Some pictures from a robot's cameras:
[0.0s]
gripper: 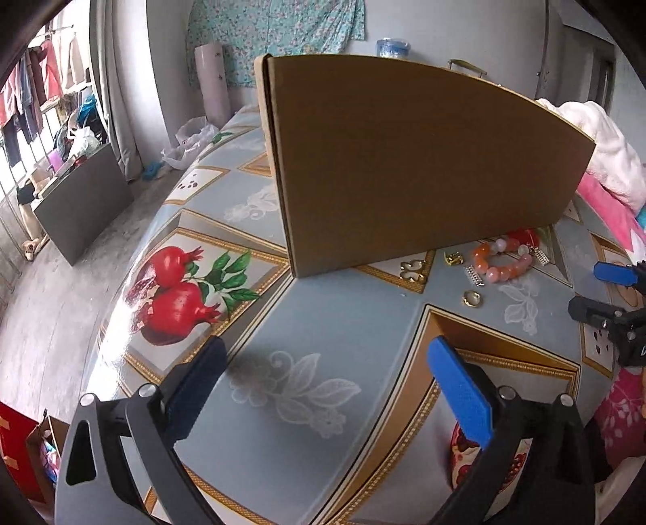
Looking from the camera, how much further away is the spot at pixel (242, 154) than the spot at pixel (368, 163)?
168 mm
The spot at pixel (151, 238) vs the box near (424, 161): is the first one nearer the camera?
no
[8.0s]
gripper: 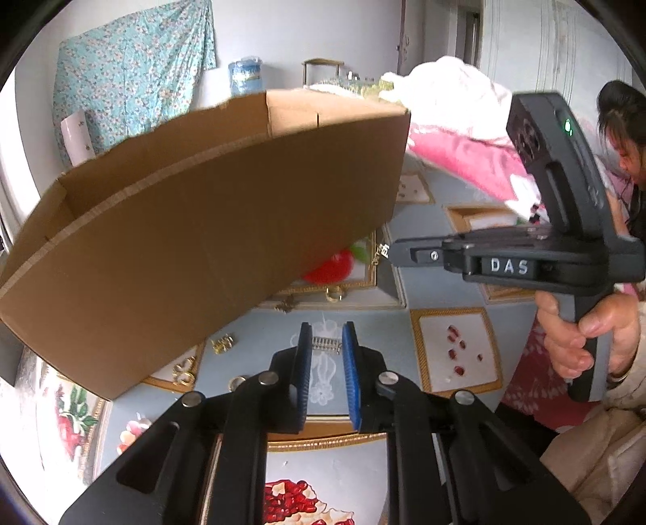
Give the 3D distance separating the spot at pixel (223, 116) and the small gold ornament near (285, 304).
255 mm
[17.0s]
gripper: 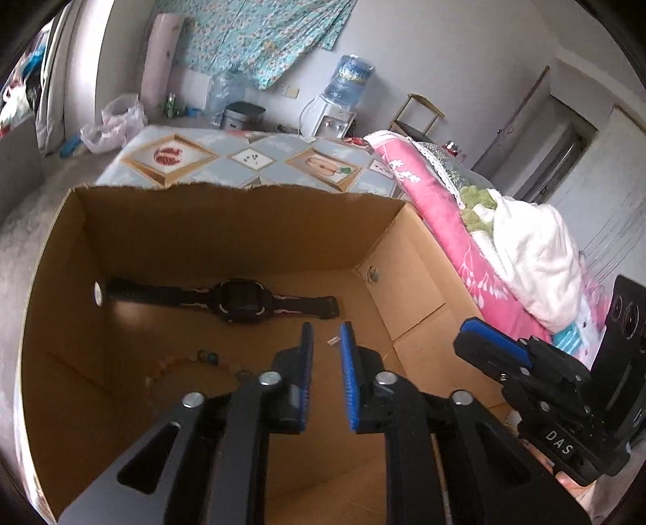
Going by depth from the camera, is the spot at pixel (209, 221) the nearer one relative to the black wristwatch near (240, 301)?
yes
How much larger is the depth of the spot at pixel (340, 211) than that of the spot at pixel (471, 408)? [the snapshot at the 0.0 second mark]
48 mm
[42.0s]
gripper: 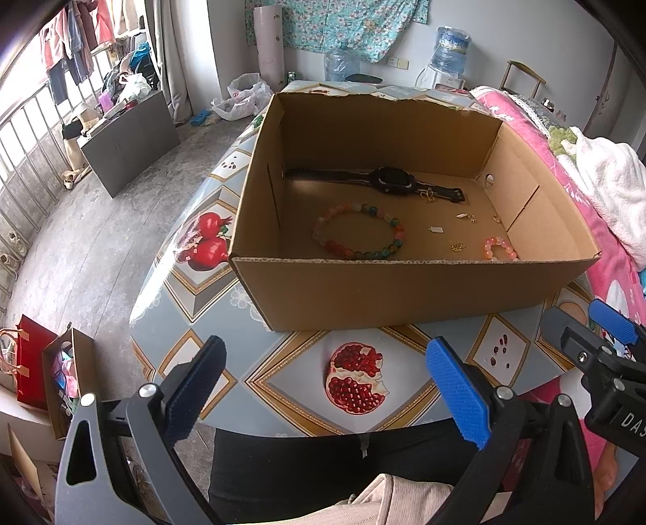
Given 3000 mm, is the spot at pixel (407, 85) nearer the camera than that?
yes
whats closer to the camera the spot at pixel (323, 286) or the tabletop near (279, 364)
the spot at pixel (323, 286)
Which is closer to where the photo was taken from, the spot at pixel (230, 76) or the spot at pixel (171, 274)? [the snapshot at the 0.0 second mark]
the spot at pixel (171, 274)
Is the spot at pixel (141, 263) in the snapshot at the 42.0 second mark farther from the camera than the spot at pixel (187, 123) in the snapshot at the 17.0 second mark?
no
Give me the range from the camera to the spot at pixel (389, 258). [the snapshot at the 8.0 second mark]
181 mm
